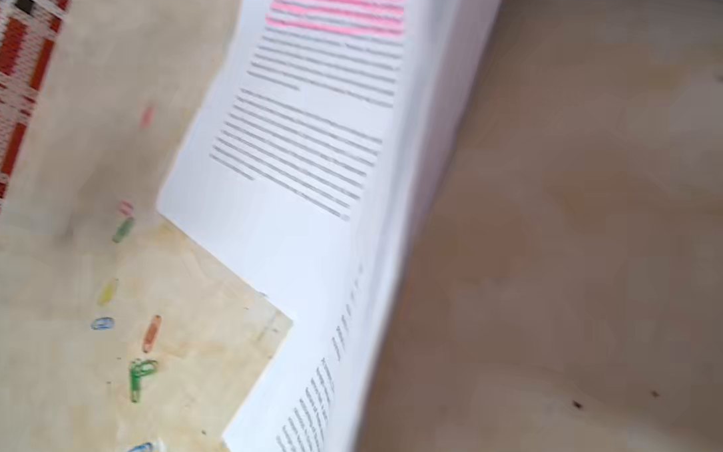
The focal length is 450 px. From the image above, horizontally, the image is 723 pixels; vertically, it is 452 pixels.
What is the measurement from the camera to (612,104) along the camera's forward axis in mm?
211

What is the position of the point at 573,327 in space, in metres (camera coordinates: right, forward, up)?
(0.086, 0.192, -0.040)

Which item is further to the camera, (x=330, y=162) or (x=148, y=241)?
(x=148, y=241)

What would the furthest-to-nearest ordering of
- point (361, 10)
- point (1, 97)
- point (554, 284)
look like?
point (1, 97), point (361, 10), point (554, 284)

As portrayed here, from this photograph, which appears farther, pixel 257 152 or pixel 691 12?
pixel 257 152

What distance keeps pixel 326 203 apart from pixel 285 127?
0.221 feet

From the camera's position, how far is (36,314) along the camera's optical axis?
1.368 feet

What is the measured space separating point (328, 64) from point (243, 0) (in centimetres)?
11.7

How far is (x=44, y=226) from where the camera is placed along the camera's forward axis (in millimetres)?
453

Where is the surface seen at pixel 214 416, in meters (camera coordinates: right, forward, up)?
(-0.095, 0.270, -0.114)

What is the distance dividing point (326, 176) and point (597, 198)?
0.14 m

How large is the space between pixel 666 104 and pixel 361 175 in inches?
5.48

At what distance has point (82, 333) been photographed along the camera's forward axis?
14.40 inches

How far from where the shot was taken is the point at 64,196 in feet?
1.46

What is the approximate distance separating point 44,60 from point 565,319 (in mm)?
713

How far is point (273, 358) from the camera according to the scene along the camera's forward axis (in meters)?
0.26

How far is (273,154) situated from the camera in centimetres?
30.4

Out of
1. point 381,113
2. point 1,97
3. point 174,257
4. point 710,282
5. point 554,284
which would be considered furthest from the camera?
point 1,97

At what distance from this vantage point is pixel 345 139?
277mm

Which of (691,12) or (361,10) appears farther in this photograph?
(361,10)

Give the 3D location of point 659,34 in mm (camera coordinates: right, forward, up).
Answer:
(123, 210, 74)

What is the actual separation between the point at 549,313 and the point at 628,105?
0.290 ft

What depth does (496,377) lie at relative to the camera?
0.20 m
